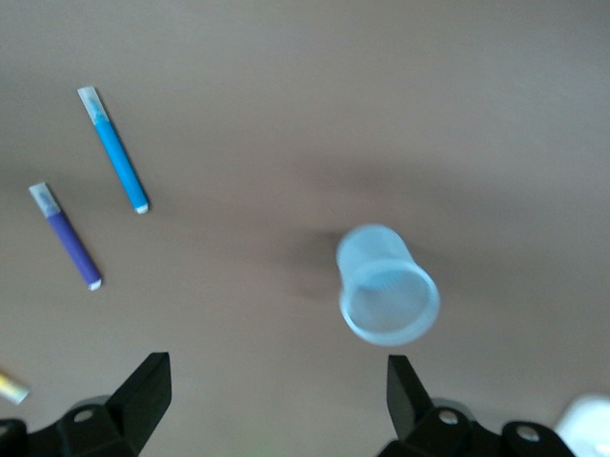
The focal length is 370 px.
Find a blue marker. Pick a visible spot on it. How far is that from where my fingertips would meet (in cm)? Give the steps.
Where the fingertips would meet: pixel (282, 364), depth ≈ 16.4 cm
Blue marker: pixel (115, 149), depth ≈ 38.0 cm
Forward = object depth − fingertip depth = 38.0 − 16.4 = 21.6 cm
Right of the fingertips ≈ -18.8 cm
Down from the fingertips ≈ -14.4 cm
Straight-line distance = √(forward² + right² + down²) = √(21.6² + (-18.8)² + (-14.4)²) = 32.1 cm
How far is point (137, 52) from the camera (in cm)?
35.4
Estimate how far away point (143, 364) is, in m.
0.14
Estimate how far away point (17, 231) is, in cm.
42.3
